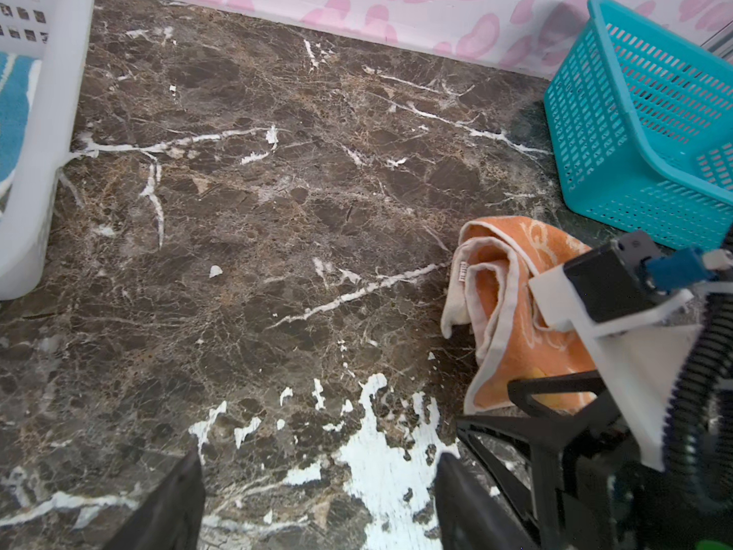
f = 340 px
Which side of centre would the orange towel at pixel (510,248) appear on in a copy of this photo wrongly mirrored left-to-right once, right or left?
(1) right
(2) left
Answer: (2) left
Would the part of the white basket at pixel (2,11) be in the half of this photo touching the neighbouring image if the neighbour went on the right?
(1) yes
(2) no
Answer: (2) no
Swinging the camera left or right would put the orange towel at pixel (510,248) farther from the centre of view. Which is it?
(1) right
(2) left
Answer: (2) left
